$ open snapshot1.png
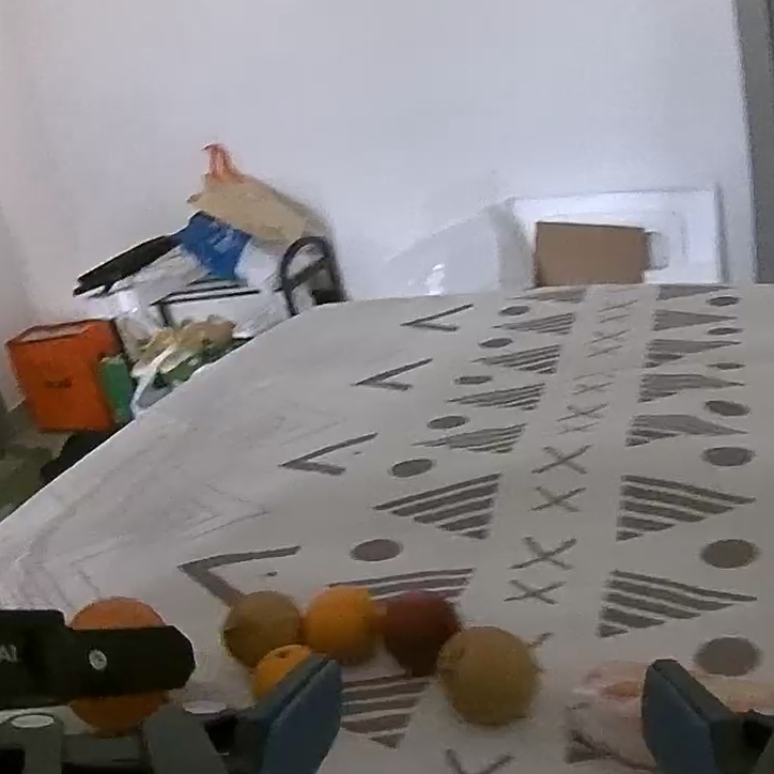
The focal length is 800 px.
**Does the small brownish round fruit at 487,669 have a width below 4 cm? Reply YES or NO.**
YES.

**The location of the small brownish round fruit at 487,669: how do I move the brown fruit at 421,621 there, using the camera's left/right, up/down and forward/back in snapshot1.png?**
Right 1.9 cm, then down 0.9 cm, then back 2.3 cm.

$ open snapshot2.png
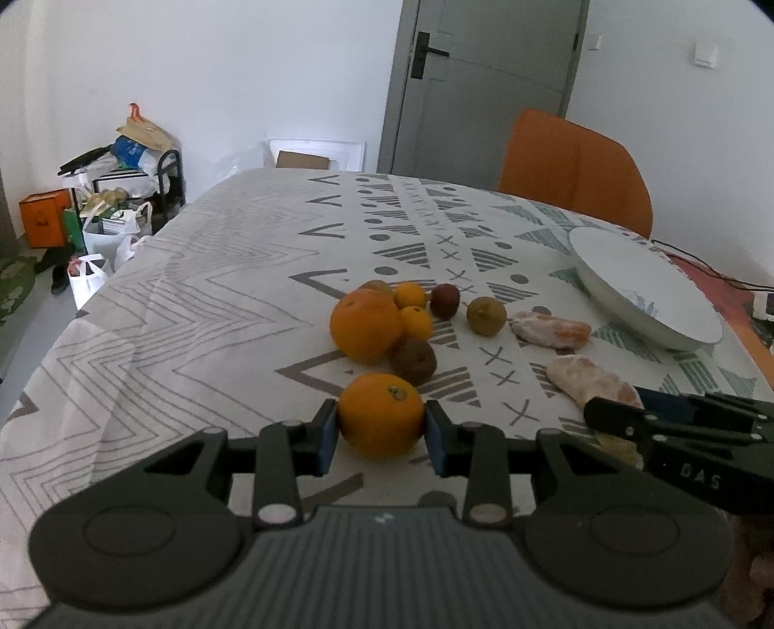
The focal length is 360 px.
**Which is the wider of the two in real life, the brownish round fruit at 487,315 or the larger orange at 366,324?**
The larger orange.

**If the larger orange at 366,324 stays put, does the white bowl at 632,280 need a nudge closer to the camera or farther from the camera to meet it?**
Closer.

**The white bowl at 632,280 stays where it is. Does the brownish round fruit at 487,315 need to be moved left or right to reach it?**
Right.

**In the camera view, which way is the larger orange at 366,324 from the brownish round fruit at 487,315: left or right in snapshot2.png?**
Left.

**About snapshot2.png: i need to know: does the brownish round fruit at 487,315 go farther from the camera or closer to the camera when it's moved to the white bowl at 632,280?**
Farther.

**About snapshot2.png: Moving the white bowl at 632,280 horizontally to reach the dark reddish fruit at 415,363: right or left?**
Left.

